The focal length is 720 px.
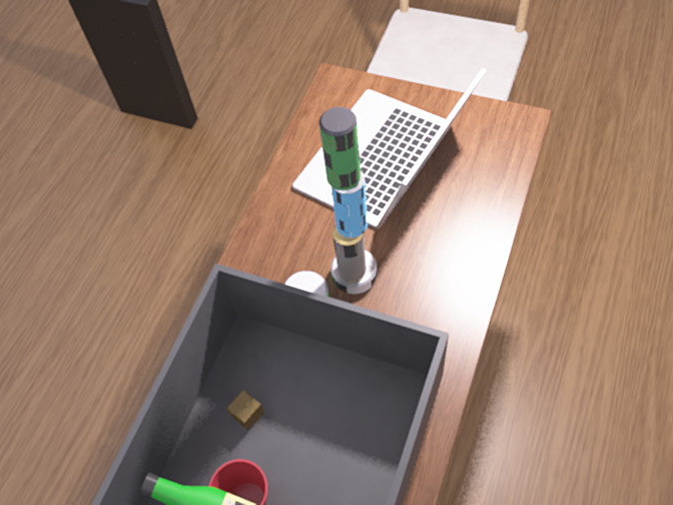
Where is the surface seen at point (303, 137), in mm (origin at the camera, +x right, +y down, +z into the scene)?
(-70, -247, 1552)

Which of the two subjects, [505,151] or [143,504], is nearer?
[143,504]

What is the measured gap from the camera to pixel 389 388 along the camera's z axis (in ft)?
4.078

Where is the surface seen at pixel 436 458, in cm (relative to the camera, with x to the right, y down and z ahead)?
(16.2, 33.5, 117.9)

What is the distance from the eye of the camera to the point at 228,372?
1278 mm

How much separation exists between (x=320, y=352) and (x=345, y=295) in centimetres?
12.3

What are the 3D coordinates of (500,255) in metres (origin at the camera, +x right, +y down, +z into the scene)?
(0.307, 0.005, 1.367)

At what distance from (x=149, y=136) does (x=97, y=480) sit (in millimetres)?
1322

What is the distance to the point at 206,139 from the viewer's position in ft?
9.086

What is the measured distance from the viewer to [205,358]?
1244 millimetres

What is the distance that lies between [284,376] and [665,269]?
5.173ft

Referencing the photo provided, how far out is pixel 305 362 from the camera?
1278 millimetres

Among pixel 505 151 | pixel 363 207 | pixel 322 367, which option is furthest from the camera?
pixel 505 151

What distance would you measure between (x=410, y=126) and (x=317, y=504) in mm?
790

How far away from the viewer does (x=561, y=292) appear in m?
2.326

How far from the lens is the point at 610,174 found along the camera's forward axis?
8.359ft

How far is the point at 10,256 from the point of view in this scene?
2552mm

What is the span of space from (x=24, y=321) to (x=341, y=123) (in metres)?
1.820

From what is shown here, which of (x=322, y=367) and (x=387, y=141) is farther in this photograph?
(x=387, y=141)

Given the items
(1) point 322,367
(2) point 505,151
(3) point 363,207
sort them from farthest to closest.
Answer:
(2) point 505,151 → (1) point 322,367 → (3) point 363,207

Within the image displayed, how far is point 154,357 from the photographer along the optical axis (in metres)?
2.306

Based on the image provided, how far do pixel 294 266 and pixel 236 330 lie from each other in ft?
0.555

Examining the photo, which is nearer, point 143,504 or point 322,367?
point 143,504
